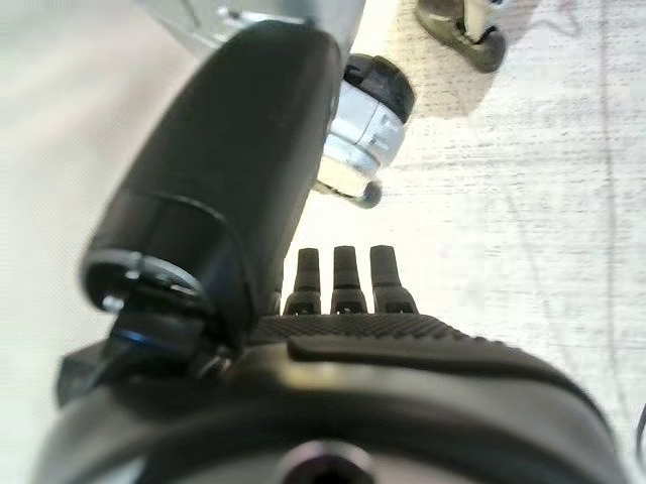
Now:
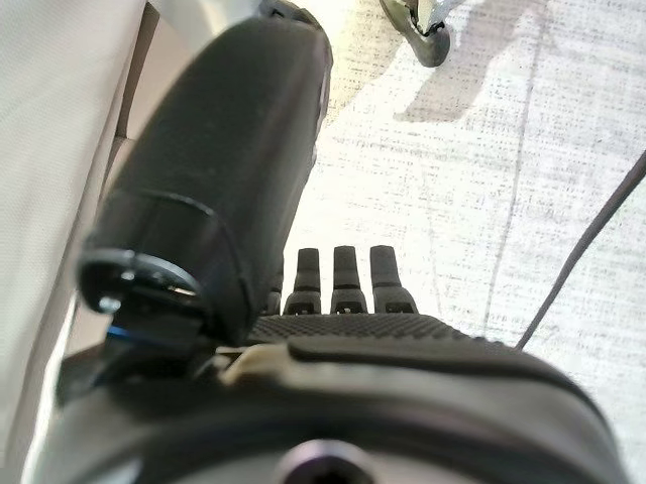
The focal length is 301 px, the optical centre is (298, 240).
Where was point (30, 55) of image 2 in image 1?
[121, 161]
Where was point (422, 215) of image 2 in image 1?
[515, 230]
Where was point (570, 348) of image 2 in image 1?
out of view
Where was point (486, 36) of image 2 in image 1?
[545, 28]
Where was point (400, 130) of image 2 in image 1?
[468, 144]
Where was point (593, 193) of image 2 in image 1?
out of view
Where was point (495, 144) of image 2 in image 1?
[585, 138]
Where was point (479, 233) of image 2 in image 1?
[591, 240]
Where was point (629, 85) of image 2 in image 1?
out of view
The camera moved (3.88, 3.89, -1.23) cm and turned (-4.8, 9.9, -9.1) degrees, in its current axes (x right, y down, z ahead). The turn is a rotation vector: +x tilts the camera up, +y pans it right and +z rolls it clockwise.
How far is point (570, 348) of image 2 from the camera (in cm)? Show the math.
Same point in image 1: out of view, so can't triangulate
Estimated depth ≈ 58.5 cm
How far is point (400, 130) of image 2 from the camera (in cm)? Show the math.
Same point in image 1: (468, 144)
Lens distortion: small
Without the rotation = (468, 144) rotated by (4.8, -9.9, 9.1) degrees = (422, 148)
Shift in x = 422 - 400 = 22 px
Pixels from centre = 422 - 298 = 124 px
Depth = (focal length × move right - pixels from centre × move ahead) / shift = (301 × 3.88 - 124 × (-1.23)) / 22 = (1167.88 - (-152.52)) / 22 = 1320.4 / 22 = 60.0 cm
